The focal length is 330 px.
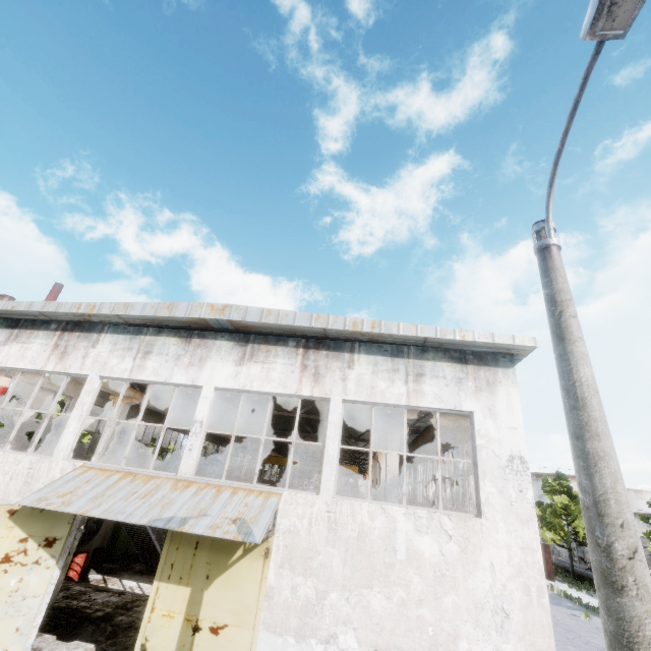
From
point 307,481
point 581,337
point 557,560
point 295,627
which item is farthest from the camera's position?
point 307,481

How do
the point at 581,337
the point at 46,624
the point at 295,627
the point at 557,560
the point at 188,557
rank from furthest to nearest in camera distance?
1. the point at 557,560
2. the point at 46,624
3. the point at 188,557
4. the point at 295,627
5. the point at 581,337

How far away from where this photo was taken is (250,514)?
7.79 m

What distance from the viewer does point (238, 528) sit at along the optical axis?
7301mm

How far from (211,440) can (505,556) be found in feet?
90.1

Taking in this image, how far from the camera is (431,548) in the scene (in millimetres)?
7906

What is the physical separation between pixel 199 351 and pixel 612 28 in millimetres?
11123

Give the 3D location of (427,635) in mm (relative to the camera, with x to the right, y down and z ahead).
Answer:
(2265, 6862, 7211)

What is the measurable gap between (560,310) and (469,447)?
1131 centimetres

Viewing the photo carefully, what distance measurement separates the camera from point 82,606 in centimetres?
1249

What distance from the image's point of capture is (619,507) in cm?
269

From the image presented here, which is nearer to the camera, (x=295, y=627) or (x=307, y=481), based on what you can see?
(x=295, y=627)

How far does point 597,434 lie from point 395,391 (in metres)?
6.84

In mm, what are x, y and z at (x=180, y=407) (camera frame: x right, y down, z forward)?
(-11077, 6258, 24875)

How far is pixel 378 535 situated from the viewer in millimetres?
8125

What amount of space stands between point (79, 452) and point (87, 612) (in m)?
15.4

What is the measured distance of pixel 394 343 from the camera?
34.3 ft

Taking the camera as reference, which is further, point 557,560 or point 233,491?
point 557,560

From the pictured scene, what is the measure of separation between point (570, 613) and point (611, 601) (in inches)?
1157

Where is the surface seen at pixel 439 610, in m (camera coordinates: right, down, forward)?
(2.59, 6.46, 7.38)

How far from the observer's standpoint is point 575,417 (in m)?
3.11

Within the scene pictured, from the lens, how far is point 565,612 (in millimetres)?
21797

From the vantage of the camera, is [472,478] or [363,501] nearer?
[363,501]
